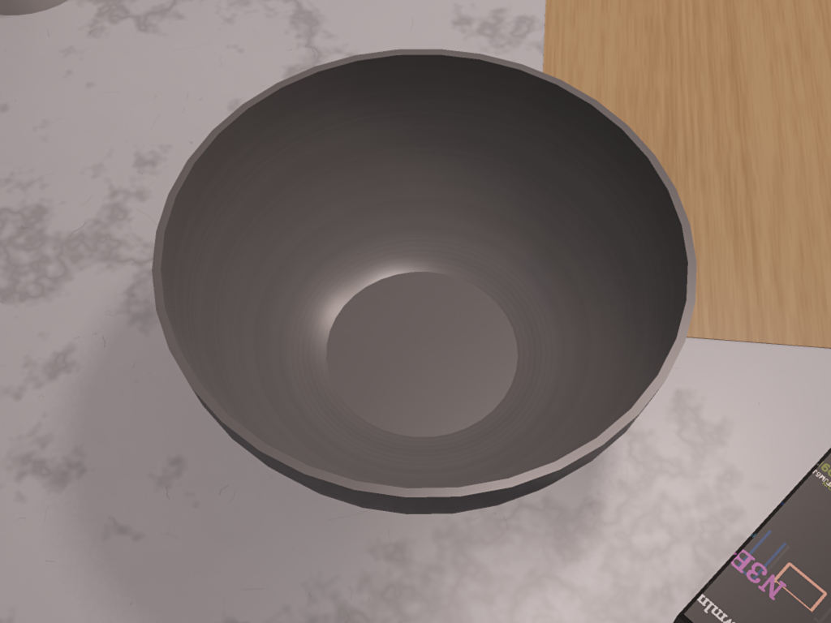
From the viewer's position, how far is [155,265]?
423mm

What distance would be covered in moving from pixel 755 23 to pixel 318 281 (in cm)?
25.4

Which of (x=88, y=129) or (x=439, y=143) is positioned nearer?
(x=439, y=143)

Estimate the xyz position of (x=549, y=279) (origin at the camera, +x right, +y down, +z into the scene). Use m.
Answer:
(0.054, -0.013, 0.496)

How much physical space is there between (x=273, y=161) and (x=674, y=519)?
0.672 feet

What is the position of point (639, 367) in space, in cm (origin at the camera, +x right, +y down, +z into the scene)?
(8.0, 2.0, 44.0)

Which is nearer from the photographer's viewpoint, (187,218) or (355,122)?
(187,218)

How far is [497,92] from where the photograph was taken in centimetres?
48.4

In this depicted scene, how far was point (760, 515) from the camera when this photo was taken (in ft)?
1.502

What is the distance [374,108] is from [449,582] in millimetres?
186

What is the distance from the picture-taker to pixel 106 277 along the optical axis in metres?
0.511

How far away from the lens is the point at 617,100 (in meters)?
0.564

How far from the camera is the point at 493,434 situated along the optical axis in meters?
0.466

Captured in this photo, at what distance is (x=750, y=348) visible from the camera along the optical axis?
19.52 inches

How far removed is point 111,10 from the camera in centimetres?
59.3

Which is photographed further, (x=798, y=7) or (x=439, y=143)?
(x=798, y=7)

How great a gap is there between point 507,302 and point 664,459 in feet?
0.289

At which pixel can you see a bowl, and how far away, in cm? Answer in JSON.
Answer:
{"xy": [424, 279], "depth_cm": 50.6}
